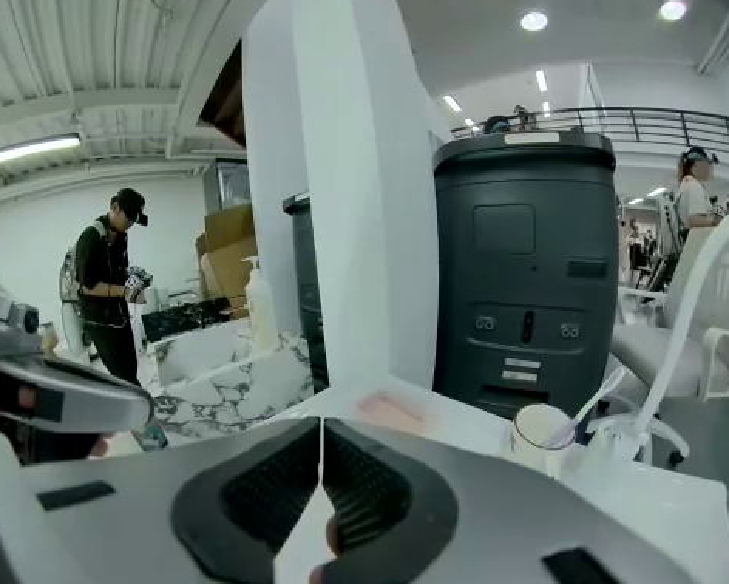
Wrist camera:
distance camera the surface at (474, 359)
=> about 25.9 in
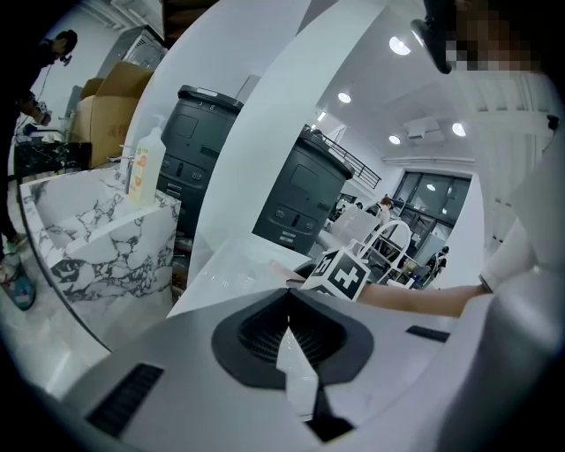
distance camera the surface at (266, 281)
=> about 14.2 in
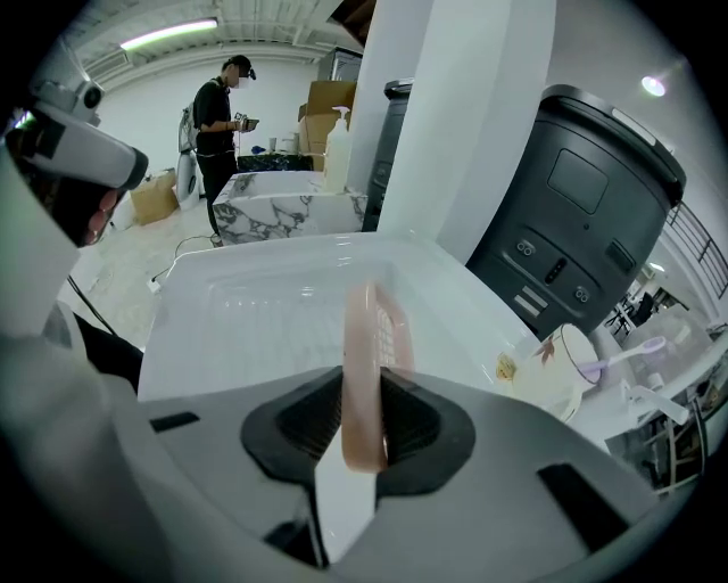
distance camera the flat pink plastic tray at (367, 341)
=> about 4.1 in
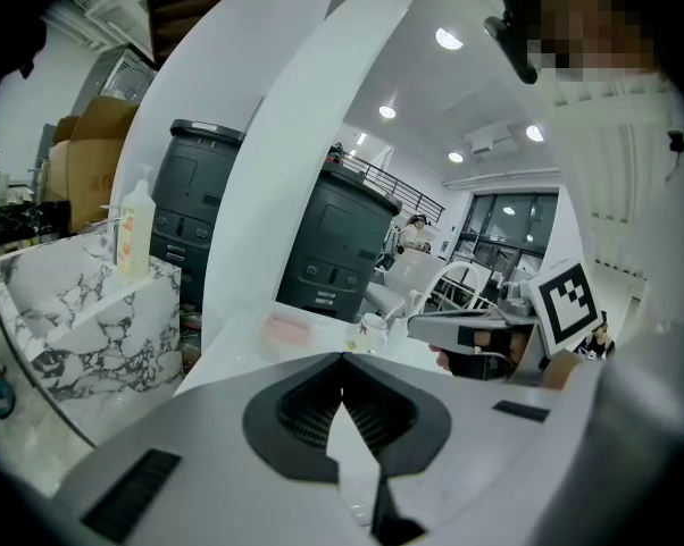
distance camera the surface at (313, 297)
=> about 33.2 in
